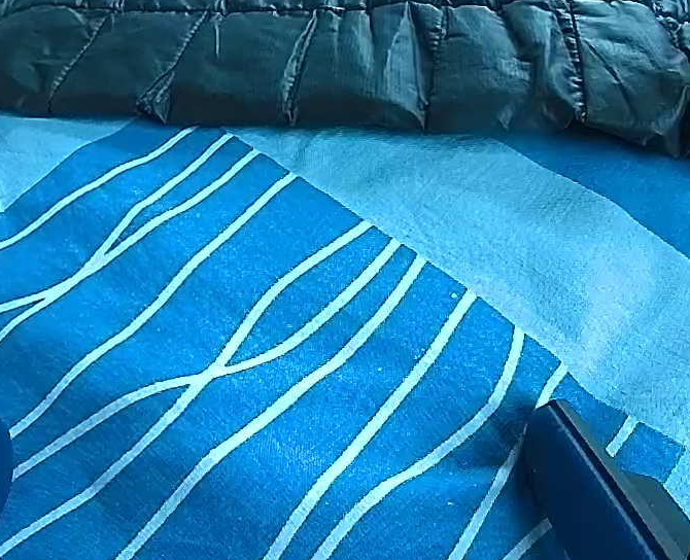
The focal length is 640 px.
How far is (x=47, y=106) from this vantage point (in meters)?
0.17

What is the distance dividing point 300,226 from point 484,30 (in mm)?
80

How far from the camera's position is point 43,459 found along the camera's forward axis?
105 millimetres

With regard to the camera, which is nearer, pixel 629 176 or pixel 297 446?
pixel 297 446

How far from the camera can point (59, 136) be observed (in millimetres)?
161

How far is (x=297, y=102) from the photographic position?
15.8cm

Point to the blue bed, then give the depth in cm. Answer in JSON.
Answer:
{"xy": [156, 324], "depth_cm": 12.4}

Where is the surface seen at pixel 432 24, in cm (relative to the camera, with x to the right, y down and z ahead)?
(2.6, -7.2, 16.9)

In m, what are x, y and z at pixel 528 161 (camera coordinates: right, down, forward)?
(0.046, -0.029, 0.151)

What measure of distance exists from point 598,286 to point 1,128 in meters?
0.17

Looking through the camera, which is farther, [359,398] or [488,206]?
[488,206]

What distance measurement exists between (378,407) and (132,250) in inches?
2.58

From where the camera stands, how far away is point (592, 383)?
4.55 inches

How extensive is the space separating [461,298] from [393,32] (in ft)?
0.28

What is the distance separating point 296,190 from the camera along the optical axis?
14.8 cm

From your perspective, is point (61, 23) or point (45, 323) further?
point (61, 23)

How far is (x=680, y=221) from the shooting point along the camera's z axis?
138 mm

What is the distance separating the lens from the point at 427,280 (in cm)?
13.1
